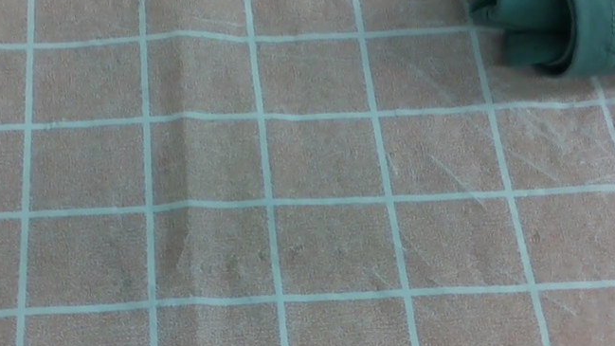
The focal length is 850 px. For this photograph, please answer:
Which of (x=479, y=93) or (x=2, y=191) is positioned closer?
(x=2, y=191)

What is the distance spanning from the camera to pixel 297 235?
0.329 meters

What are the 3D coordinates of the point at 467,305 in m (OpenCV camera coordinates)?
(0.059, 0.050, 0.325)

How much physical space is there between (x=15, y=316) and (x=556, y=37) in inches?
9.55

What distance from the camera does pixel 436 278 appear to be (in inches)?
12.94

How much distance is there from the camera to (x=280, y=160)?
0.344 meters

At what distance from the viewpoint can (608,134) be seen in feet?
1.214

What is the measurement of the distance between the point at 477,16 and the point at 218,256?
0.527 feet

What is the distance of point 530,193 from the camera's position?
0.352m

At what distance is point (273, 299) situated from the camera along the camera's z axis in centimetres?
31.6

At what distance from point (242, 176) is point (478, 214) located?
9.3 cm

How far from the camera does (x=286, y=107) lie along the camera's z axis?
356 millimetres

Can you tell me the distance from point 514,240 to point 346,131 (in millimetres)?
78

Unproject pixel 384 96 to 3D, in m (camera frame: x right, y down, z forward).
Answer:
(0.032, -0.032, 0.365)

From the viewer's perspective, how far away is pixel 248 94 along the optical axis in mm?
356

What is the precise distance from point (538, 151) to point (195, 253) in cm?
14.7

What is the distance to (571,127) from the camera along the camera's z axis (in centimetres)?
37.0

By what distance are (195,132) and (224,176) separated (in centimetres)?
2.3

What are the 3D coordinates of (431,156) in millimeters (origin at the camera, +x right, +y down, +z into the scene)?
(50, -6, 354)

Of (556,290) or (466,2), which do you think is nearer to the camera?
(556,290)

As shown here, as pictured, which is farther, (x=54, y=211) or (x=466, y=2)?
(x=466, y=2)
